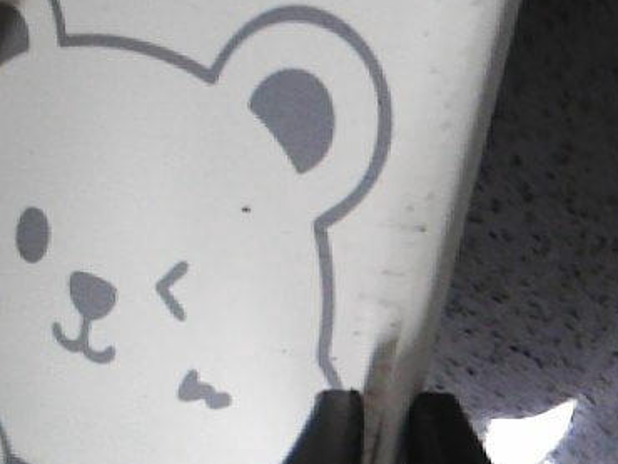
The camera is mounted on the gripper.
What is the distance between the camera and pixel (388, 134)?
~0.131m
What is the distance between the camera and pixel (379, 396)?
~0.127m
What is the distance between the camera and pixel (104, 94)?
~0.159m
What is the distance between the camera and pixel (386, 54)?
~0.130m
